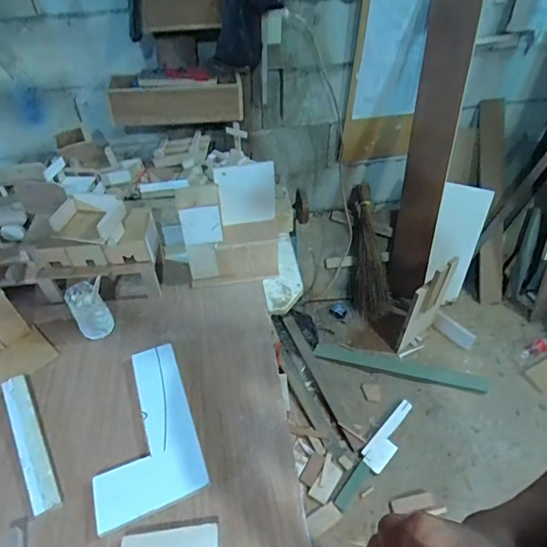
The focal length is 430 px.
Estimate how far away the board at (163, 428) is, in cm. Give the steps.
Edges: (151, 348), (151, 513)
Real span ≈ 28.5 cm
Apparent span = 513 − 348 = 165 px
Depth = focal length × real span / apparent span = 430 × 28.5 / 165 = 74.3 cm
